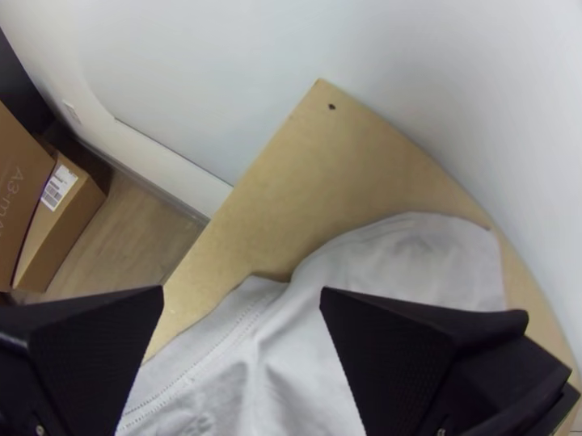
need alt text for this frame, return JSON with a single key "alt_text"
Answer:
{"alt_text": "Black gripper fingers over crumpled light grey fabric on a tan board beside a pale wall"}
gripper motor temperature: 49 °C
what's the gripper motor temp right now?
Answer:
49 °C
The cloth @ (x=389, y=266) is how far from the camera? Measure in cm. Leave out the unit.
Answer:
19.5
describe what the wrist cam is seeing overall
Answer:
A light grey piece of fabric lies rumpled on a tan board with a curved edge, with two black gripper fingers reaching in from the bottom of the view. Behind the board is a pale wall, and on the left there are brown boxes on a wood-look floor.
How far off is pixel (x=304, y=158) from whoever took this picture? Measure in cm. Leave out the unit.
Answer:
20.1
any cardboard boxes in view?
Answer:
Yes, there are brown cardboard boxes at the left side.
